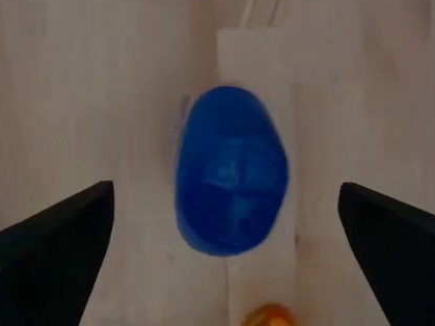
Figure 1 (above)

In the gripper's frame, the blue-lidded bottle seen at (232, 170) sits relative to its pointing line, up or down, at 0.3 inches up.
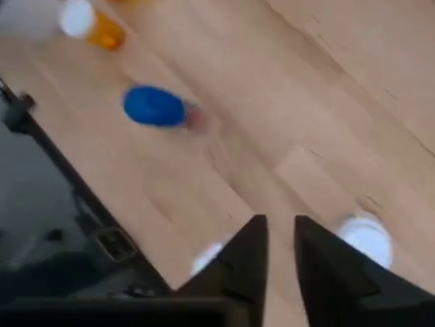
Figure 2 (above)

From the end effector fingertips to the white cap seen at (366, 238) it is 7.3 inches.
